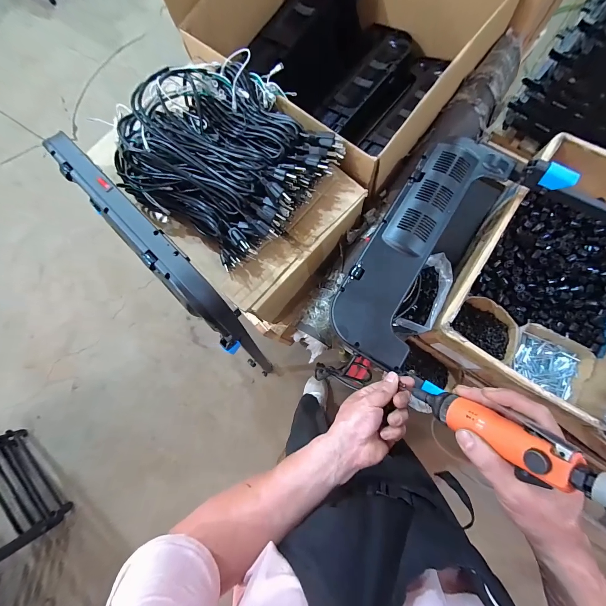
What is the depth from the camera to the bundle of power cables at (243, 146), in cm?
55.9
